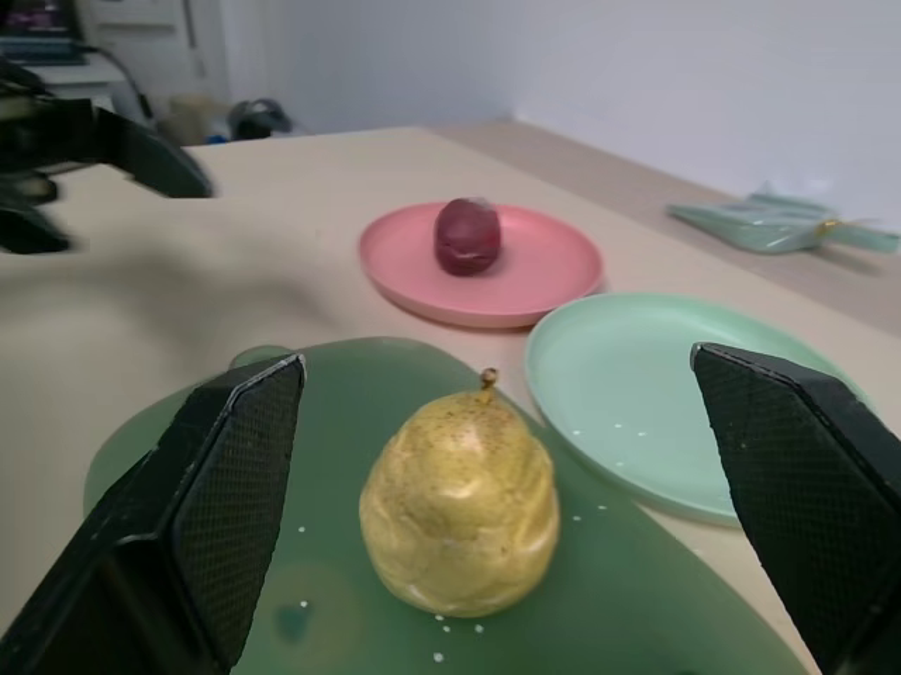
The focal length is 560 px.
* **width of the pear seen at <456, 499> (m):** 0.07
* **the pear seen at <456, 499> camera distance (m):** 0.18
